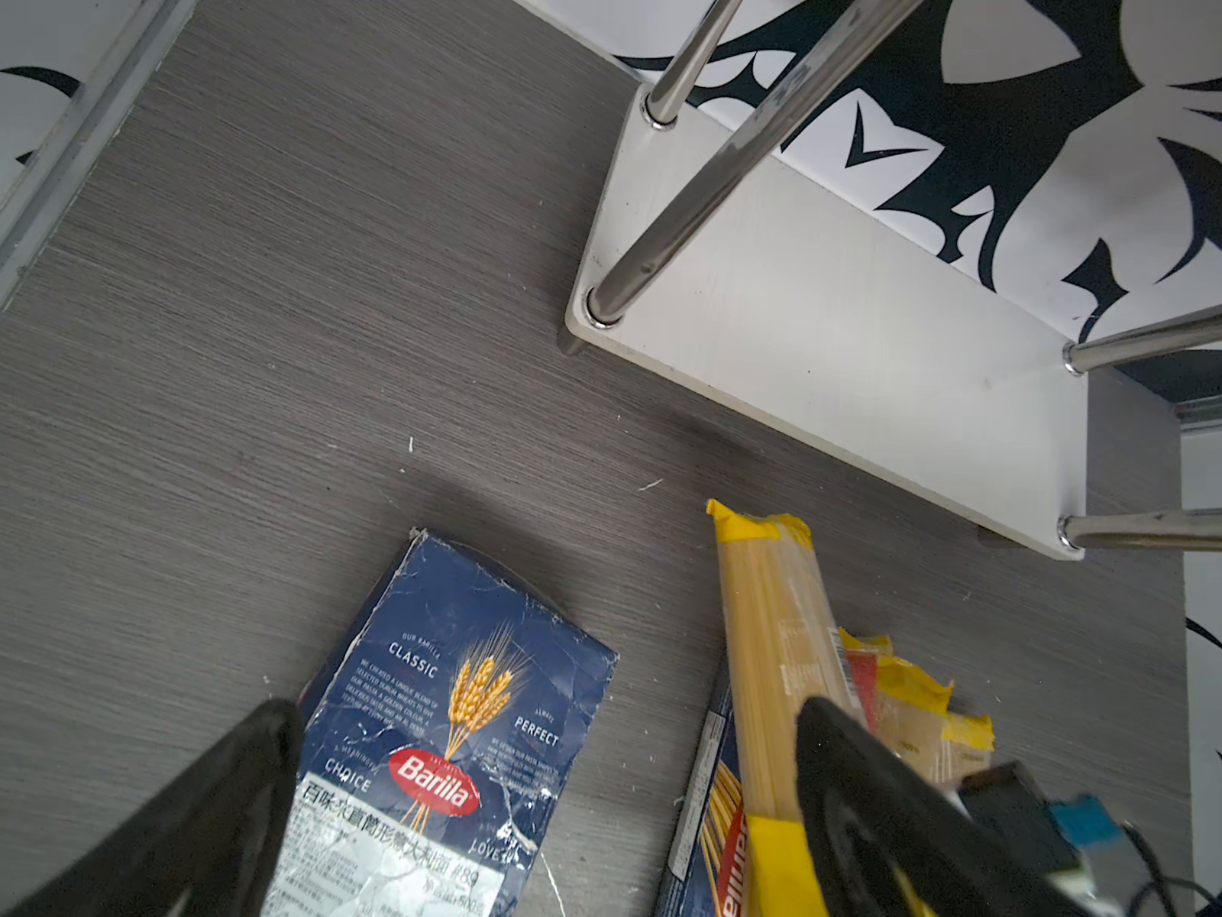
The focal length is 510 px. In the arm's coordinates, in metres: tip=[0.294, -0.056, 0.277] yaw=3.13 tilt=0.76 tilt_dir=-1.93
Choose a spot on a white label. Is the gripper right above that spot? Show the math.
White label: pixel (357, 867)
Where the gripper would land: (428, 628)
Gap right in the image: about -0.029 m
Gap up in the image: about -0.098 m
Image right, in the arm's axes = (cos(yaw), sin(yaw)) = (cos(3.13), sin(3.13)) = (-1.000, 0.012)
Image up, in the arm's axes = (-sin(yaw), cos(yaw)) = (-0.012, -1.000)
Move = gap right * image right + gap up * image up = -0.029 * (-1.000, 0.012) + (-0.098) * (-0.012, -1.000) = (0.030, 0.098) m
Goal = tip + move = (0.294, -0.056) + (0.030, 0.098) = (0.324, 0.042) m
Length of the move = sqrt(0.030^2 + 0.098^2) = 0.102 m
Lined up (within 0.02 m)? 0.102 >= 0.02, so no
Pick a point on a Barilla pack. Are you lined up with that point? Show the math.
Barilla pack: pixel (448, 704)
Where the gripper would land: (428, 628)
Gap right in the image: about 0.011 m
Gap up in the image: about -0.035 m
Image right, in the arm's axes = (cos(yaw), sin(yaw)) = (cos(3.13), sin(3.13)) = (-1.000, 0.012)
Image up, in the arm's axes = (-sin(yaw), cos(yaw)) = (-0.012, -1.000)
Move = gap right * image right + gap up * image up = 0.011 * (-1.000, 0.012) + (-0.035) * (-0.012, -1.000) = (-0.011, 0.035) m
Goal = tip + move = (0.294, -0.056) + (-0.011, 0.035) = (0.283, -0.021) m
Length of the move = sqrt((-0.011)^2 + 0.035^2) = 0.037 m
Lined up (within 0.02 m)? 0.037 >= 0.02, so no
